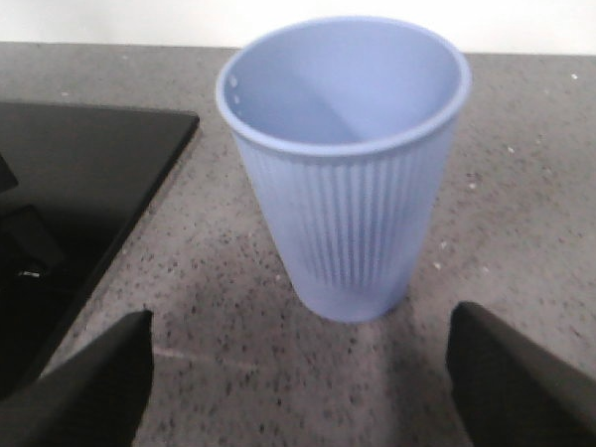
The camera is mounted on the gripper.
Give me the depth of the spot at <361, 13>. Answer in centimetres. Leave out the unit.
36.4

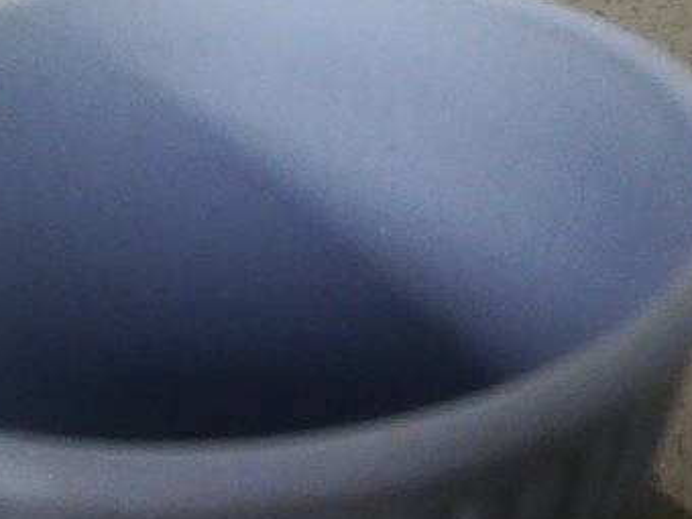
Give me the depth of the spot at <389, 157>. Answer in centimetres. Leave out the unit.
11.6

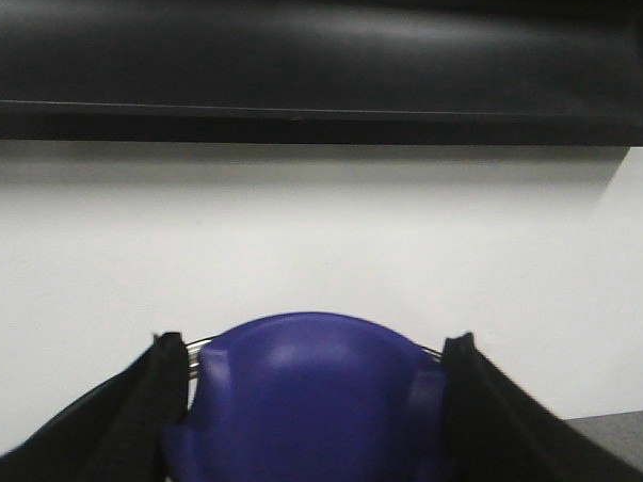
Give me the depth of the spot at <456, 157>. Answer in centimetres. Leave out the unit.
42.2

